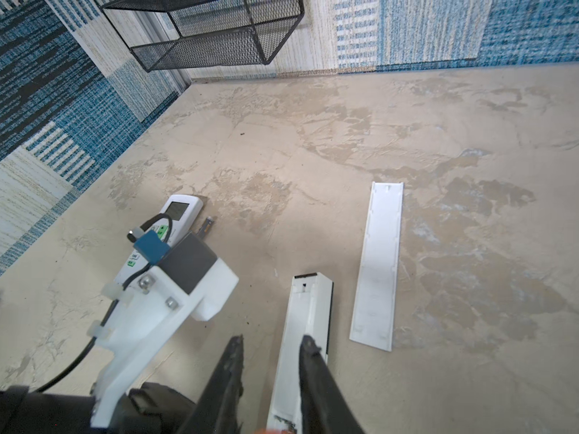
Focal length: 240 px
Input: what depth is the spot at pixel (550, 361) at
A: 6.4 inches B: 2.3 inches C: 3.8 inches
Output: A: 6.4 inches
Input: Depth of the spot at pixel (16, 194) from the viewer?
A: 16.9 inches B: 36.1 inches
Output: A: 16.9 inches
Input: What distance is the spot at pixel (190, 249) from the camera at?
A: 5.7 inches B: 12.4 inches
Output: A: 5.7 inches
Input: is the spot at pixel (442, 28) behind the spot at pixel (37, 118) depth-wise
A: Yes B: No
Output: B: No
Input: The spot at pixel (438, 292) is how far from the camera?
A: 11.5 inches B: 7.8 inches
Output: B: 7.8 inches
